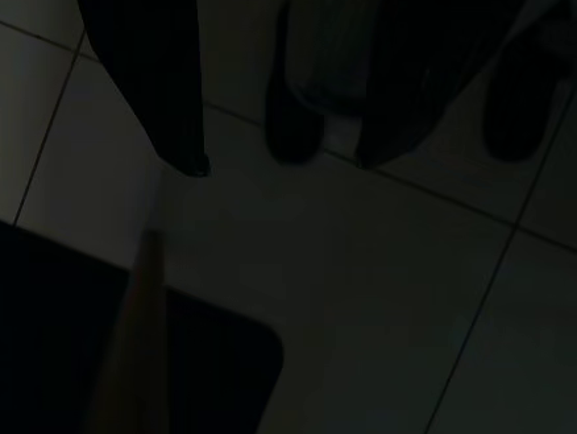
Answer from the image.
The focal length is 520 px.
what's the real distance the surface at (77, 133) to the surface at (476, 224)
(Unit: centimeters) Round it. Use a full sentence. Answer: In the real scene, the surface at (77, 133) and the surface at (476, 224) are separated by 52 centimetres, point to point.
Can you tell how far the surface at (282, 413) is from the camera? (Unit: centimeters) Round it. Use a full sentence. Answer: From the viewpoint of this photo, the surface at (282, 413) is 69 centimetres away.
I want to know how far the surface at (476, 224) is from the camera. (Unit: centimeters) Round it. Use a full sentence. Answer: Seen from the camera, the surface at (476, 224) lies at a depth of 69 centimetres.
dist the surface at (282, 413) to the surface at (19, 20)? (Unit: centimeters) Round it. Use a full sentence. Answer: The segment joining the surface at (282, 413) and the surface at (19, 20) has a length of 62 centimetres.
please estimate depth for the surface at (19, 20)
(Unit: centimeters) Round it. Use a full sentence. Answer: In this image, the depth of the surface at (19, 20) is roughly 64 centimetres.
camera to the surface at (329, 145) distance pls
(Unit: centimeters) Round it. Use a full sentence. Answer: The surface at (329, 145) has a depth from the camera of 67 centimetres.
